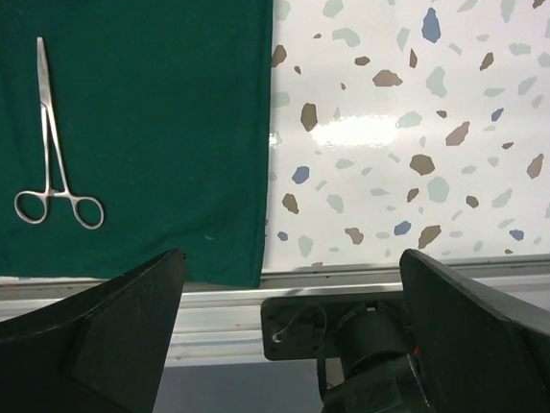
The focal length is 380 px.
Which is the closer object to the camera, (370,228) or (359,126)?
(359,126)

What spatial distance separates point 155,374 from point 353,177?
8.65 inches

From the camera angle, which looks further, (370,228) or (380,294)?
(380,294)

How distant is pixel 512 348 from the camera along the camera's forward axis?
0.229 ft

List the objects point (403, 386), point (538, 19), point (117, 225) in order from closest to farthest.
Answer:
point (403, 386) → point (538, 19) → point (117, 225)

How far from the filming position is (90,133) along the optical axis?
284mm

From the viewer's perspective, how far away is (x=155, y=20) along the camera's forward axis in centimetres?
25.2

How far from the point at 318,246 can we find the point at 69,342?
0.263 metres

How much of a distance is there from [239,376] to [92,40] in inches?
12.78

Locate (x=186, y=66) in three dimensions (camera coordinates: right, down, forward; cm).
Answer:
(-6.0, -9.6, 26.4)

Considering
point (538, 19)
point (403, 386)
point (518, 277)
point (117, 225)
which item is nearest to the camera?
point (403, 386)

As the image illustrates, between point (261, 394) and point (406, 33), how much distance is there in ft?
1.193

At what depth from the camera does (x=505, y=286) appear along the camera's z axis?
0.341 meters

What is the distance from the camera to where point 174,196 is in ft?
0.997

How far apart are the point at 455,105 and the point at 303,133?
11.5 cm

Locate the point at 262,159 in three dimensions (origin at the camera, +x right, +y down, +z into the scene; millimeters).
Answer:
(-9, -35, 289)

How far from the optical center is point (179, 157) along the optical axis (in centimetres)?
29.1

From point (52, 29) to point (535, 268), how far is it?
0.432 m

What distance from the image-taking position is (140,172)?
0.296 metres

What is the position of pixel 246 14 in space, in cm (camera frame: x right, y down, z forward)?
(-1.9, -12.5, 25.0)

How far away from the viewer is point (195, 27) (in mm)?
254

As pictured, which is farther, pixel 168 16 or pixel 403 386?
pixel 168 16

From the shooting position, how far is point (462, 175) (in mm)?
298
